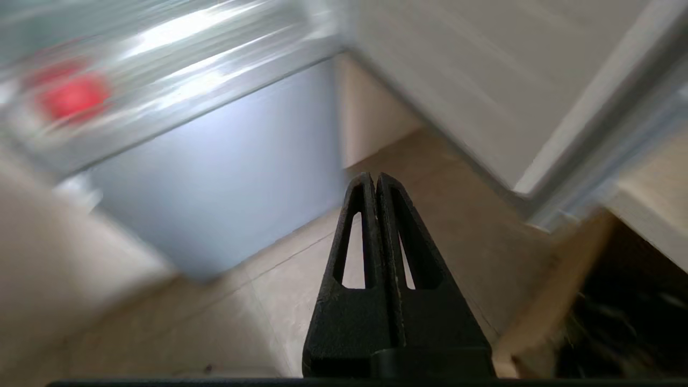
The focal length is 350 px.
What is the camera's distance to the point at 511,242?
4.009ft

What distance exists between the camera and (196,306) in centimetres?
115.7

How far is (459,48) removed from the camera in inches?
14.94

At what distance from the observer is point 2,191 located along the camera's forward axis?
2.099 feet

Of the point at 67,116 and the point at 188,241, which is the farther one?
the point at 188,241

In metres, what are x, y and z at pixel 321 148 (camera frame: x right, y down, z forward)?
(-0.073, -0.130, 0.960)

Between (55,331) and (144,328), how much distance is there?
23.2 centimetres

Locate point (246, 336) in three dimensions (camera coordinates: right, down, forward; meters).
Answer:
(-0.322, 0.454, 1.106)

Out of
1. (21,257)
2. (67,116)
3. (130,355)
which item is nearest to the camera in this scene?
(67,116)

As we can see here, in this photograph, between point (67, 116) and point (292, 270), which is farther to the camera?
point (292, 270)

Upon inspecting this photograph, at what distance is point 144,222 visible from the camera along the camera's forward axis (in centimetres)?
78.8

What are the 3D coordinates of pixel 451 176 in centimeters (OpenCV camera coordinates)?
(40.9, -7.3, 136.2)

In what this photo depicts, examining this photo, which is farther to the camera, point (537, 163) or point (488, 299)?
point (488, 299)

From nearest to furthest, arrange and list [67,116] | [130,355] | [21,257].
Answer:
[67,116] → [21,257] → [130,355]

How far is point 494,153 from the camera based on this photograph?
423 mm

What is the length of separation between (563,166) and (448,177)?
3.328 ft

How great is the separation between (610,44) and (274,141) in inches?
27.02

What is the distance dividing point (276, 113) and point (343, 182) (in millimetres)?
444

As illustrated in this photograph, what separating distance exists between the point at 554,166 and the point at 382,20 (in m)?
0.28

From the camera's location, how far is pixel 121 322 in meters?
1.14

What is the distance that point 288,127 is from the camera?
2.737 feet

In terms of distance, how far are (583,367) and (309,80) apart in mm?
1046

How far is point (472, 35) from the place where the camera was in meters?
0.36
